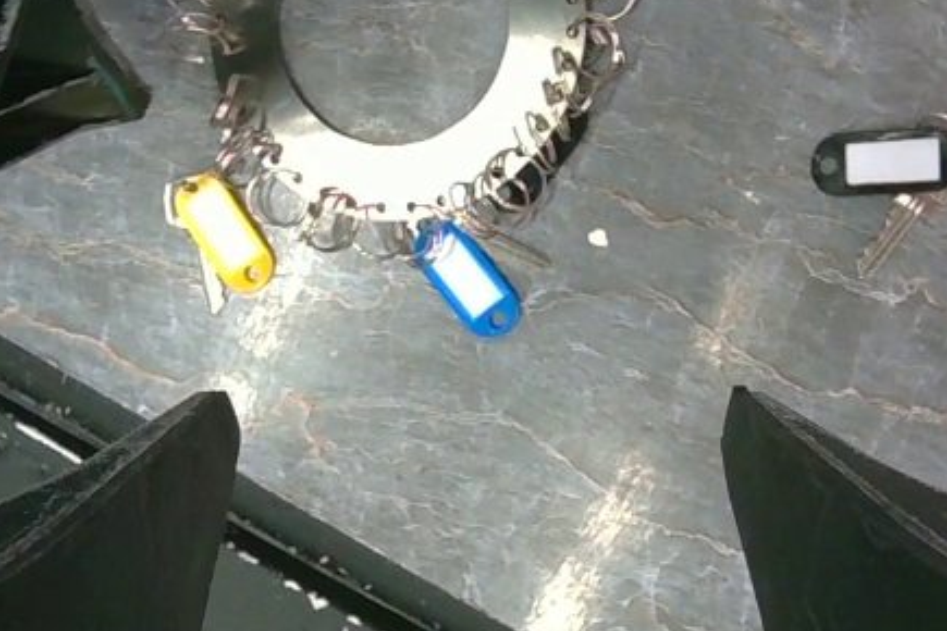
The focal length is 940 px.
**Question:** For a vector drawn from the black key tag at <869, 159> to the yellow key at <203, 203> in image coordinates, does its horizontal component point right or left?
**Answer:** Left.

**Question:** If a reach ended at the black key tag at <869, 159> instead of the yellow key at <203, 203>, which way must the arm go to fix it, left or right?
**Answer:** Left.

